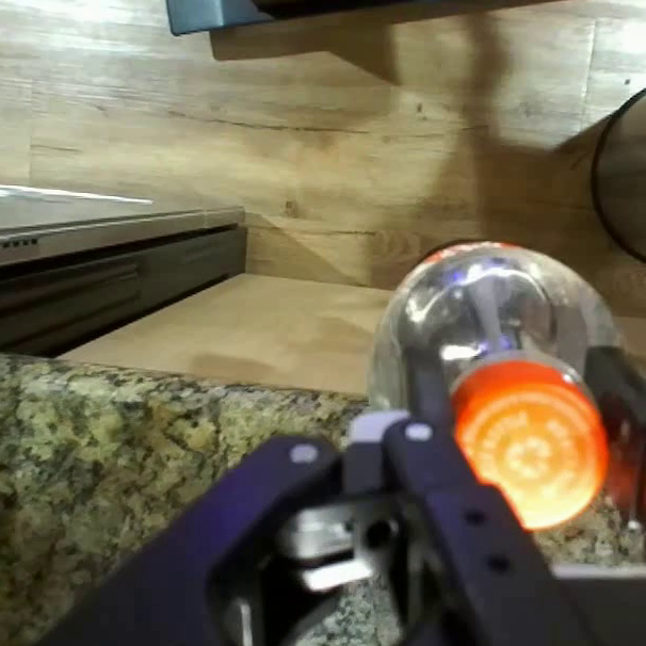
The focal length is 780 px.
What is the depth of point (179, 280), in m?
0.90
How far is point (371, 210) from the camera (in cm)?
125.2
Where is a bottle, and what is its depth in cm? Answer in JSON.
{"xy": [494, 315], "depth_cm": 18.1}
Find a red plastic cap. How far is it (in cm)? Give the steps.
Pixel: (531, 437)
Edges: (474, 372), (592, 502)
Apparent size = √((592 - 474)² + (502 - 372)²) = 176 px
True size ≈ 3.3 cm
Depth = focal length × true size / apparent size = 780 × 3.3 / 176 = 14.6 cm
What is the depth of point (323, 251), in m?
1.26
